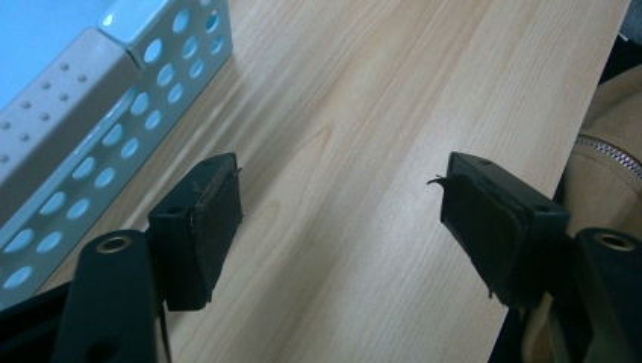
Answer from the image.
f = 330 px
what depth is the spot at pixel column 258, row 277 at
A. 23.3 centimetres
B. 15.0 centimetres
B
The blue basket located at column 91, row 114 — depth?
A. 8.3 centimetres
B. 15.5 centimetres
A
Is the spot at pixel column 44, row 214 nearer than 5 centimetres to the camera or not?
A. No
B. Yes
A
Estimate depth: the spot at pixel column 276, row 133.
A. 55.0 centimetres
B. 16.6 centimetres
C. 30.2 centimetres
B
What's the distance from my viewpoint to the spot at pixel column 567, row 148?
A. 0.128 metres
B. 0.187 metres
B
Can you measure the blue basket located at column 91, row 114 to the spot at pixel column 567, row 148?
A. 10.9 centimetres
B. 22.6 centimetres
B
